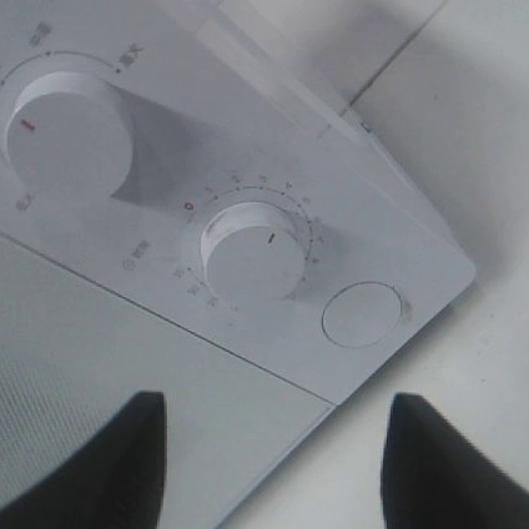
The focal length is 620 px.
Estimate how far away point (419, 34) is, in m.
0.42
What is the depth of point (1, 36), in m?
0.18
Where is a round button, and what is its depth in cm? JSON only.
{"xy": [366, 311], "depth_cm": 25.9}
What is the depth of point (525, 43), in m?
0.33
